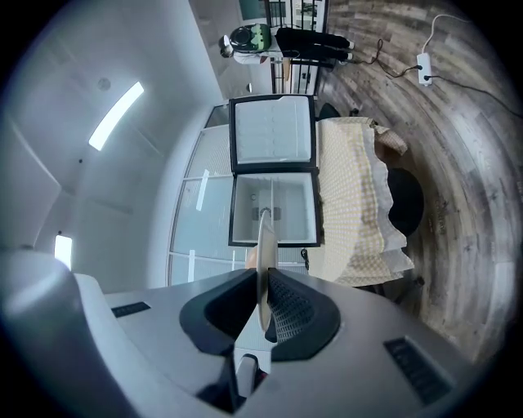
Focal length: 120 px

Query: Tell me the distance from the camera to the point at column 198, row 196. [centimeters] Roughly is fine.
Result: Looks like 162 cm.
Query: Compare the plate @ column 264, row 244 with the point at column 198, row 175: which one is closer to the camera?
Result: That would be the plate @ column 264, row 244.
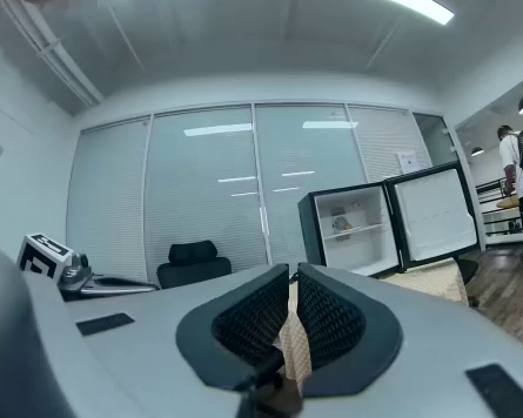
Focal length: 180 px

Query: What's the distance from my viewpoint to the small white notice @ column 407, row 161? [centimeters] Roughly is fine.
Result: Its depth is about 166 cm.
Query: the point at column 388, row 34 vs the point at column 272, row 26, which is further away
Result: It's the point at column 272, row 26.
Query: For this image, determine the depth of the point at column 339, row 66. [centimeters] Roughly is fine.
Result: About 183 cm.
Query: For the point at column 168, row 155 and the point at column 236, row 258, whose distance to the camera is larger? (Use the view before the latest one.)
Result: It would be the point at column 168, row 155.
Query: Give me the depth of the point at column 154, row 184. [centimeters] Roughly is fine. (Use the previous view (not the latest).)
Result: I'd say 182 cm.
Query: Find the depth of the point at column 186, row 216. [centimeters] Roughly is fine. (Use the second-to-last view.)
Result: Approximately 156 cm.
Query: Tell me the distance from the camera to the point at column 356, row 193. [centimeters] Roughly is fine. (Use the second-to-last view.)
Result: That's 32 cm.
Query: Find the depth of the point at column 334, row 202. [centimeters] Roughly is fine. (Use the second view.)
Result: Its depth is about 100 cm.
